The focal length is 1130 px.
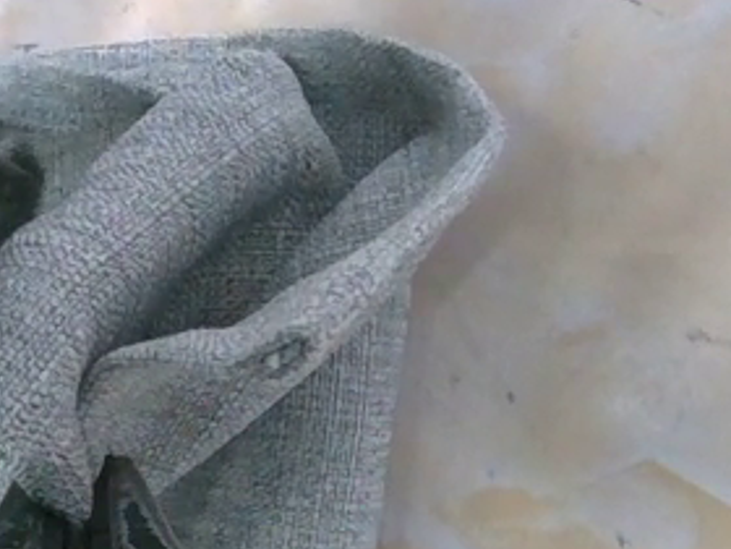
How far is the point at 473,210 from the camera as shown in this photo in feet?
0.551

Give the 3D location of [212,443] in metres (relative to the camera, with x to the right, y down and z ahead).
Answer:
(-0.020, 0.022, 0.148)

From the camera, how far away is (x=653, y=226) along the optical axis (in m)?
0.160

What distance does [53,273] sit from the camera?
0.435 feet

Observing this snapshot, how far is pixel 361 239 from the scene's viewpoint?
16.0 cm

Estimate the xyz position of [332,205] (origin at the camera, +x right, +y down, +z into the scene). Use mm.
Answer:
(-5, -10, 165)

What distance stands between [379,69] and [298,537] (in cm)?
6.8

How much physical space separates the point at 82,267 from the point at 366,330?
45mm

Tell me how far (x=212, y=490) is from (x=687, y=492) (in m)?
0.063

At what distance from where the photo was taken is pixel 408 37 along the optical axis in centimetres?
17.3

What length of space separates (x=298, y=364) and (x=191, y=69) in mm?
47

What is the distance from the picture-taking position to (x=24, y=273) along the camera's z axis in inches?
5.19

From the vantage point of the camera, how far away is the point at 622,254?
161mm

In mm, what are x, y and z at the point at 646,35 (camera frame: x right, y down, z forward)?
(36, -32, 163)

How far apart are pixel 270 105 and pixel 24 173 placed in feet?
0.126

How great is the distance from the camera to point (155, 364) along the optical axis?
0.451ft

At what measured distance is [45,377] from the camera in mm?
127
